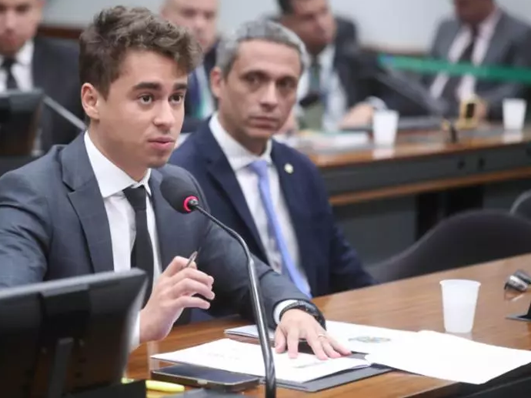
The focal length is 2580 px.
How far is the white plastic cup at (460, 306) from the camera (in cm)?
495.7
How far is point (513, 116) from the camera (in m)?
11.102
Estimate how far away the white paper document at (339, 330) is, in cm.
483.2
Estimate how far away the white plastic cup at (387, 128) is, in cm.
992.2
